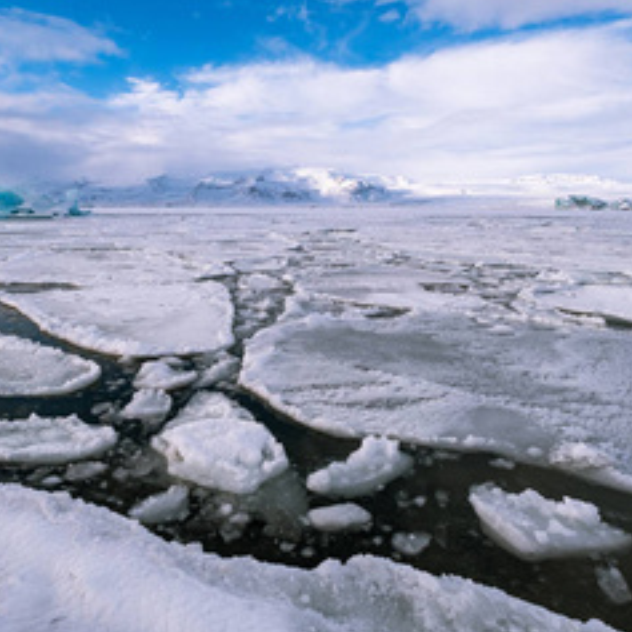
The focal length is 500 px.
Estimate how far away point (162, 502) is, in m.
2.01
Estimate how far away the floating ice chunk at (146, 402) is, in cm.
293.1
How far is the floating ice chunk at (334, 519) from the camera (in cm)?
196.7
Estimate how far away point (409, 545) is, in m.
1.85
